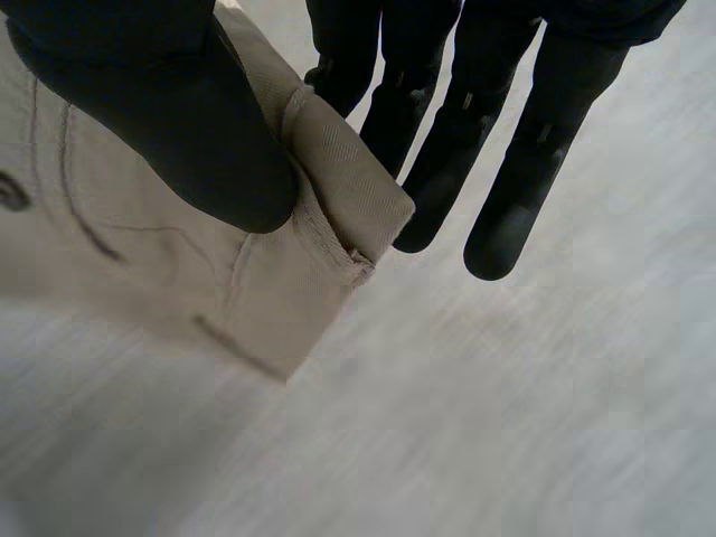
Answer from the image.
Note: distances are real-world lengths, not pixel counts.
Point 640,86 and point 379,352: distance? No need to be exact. ~50 cm
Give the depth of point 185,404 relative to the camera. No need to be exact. ~52 cm
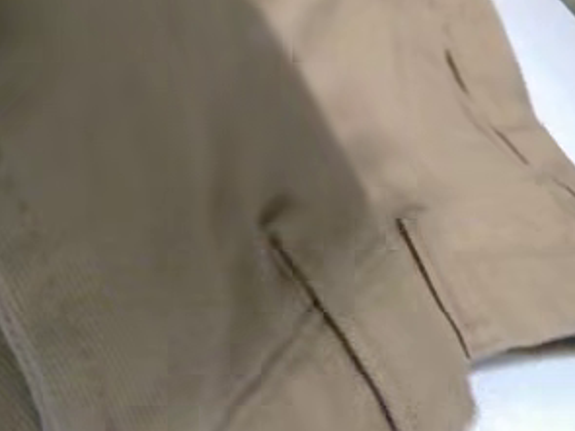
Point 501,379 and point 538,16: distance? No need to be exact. ~41 cm
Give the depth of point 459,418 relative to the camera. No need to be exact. ~26 cm
